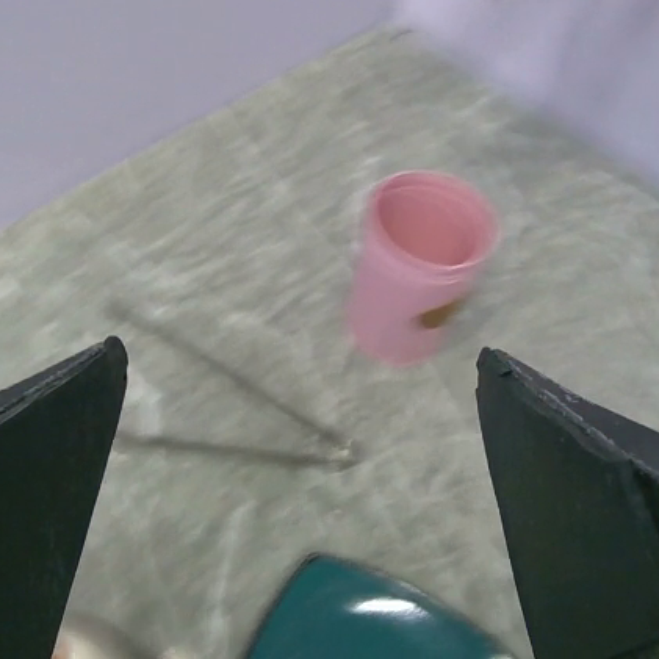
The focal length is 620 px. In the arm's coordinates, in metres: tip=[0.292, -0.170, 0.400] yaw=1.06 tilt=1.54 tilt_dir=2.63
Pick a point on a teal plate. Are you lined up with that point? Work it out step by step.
Teal plate: at (337, 611)
Going straight down, the gripper lands at: (265, 624)
Error right in the image ≈ 0.051 m
Error up in the image ≈ 0.010 m
Image right, in the arm's axes = (cos(yaw), sin(yaw)) = (cos(1.06), sin(1.06)) = (0.489, 0.872)
Image up, in the arm's axes = (-sin(yaw), cos(yaw)) = (-0.872, 0.489)
Move = error right * image right + error up * image up = 0.051 * (0.489, 0.872) + 0.010 * (-0.872, 0.489) = (0.016, 0.049) m
Goal = tip + move = (0.292, -0.170) + (0.016, 0.049) = (0.308, -0.121) m
Distance to move = sqrt(0.016^2 + 0.049^2) = 0.052 m
Lined up (within 0.02 m)? 0.052 >= 0.02, so no
